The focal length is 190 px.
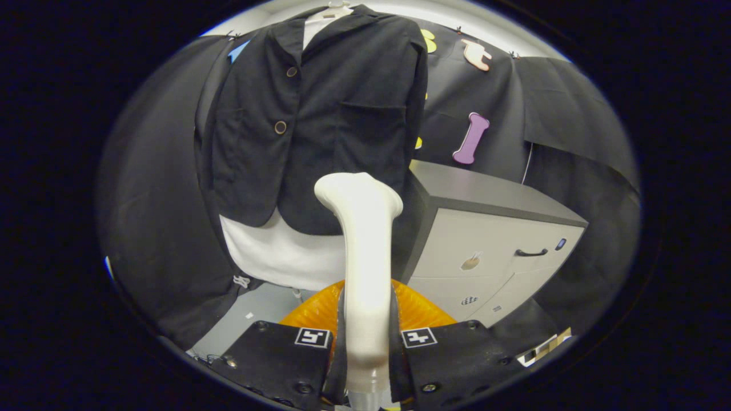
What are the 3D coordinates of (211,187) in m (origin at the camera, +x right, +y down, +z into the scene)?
(-0.335, -0.061, 0.283)

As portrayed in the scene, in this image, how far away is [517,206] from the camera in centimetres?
24.9

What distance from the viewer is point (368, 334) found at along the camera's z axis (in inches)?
3.29

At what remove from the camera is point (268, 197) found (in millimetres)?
284

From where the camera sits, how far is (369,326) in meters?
0.087

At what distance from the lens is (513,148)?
2.361ft

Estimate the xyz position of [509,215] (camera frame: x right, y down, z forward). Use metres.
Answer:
(0.220, 0.005, 0.236)

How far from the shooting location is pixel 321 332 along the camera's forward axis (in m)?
0.065

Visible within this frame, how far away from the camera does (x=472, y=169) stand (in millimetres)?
833

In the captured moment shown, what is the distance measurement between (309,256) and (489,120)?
3.320ft

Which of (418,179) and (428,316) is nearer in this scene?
(428,316)

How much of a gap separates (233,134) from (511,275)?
671mm

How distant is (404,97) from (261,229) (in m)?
0.371

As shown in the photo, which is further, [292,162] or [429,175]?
[429,175]

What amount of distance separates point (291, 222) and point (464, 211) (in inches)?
11.06

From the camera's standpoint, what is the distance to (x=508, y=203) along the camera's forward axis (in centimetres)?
25.5

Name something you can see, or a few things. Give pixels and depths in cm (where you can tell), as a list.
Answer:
- white shirt (273, 254): 33.8 cm
- white hanger (331, 10)
- grey cabinet (491, 251): 27.4 cm
- white garment steamer (362, 257): 11.6 cm
- black jacket (320, 126): 25.0 cm

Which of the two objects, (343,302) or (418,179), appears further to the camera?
(418,179)
